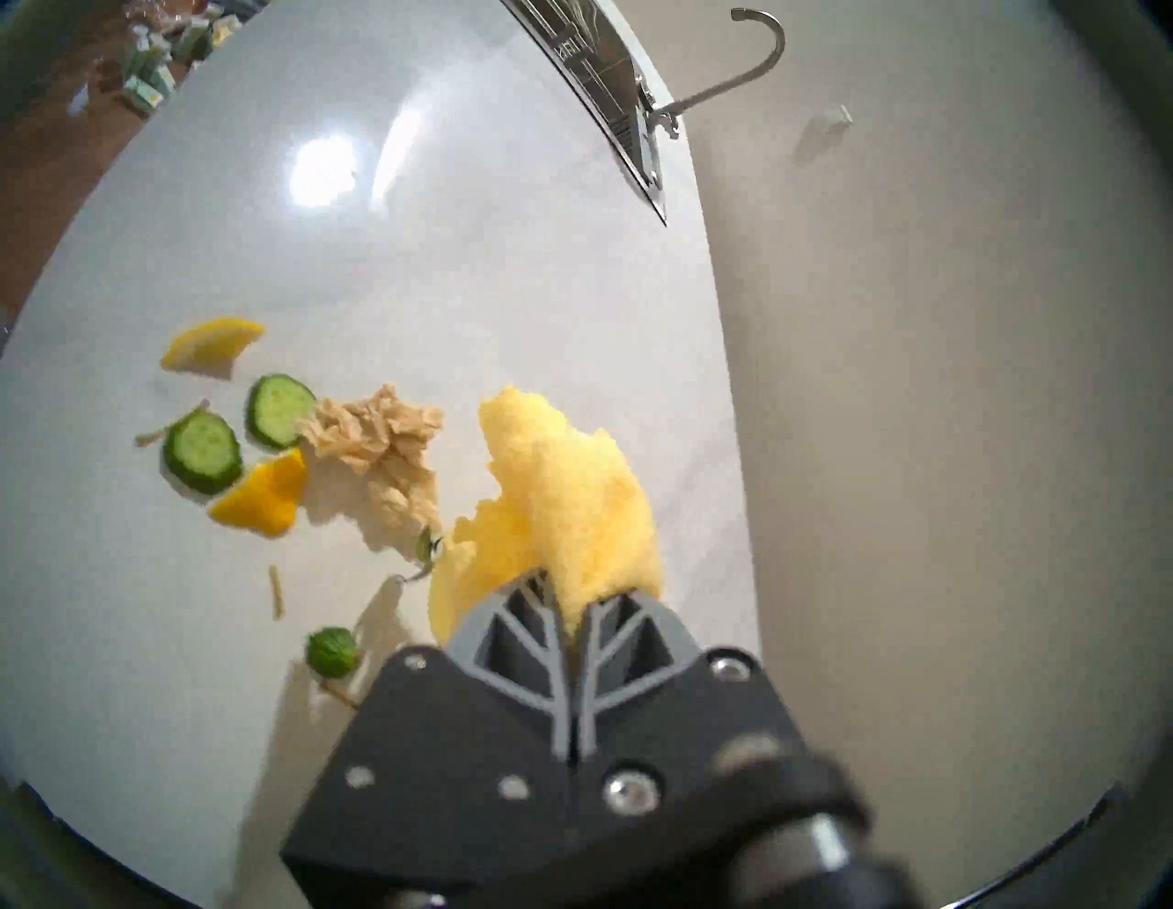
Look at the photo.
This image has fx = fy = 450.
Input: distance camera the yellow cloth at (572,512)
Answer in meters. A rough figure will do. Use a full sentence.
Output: The estimated depth of the yellow cloth at (572,512) from the camera is 0.10 m.
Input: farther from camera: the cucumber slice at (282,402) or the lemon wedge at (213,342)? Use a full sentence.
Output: Of the cucumber slice at (282,402) and the lemon wedge at (213,342), the more distant from the viewpoint is the cucumber slice.
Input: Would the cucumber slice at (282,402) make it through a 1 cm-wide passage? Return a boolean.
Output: false
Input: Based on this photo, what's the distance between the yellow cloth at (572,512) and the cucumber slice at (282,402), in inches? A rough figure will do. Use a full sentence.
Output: Taking depth into account, the yellow cloth at (572,512) and the cucumber slice at (282,402) are 6 in apart.
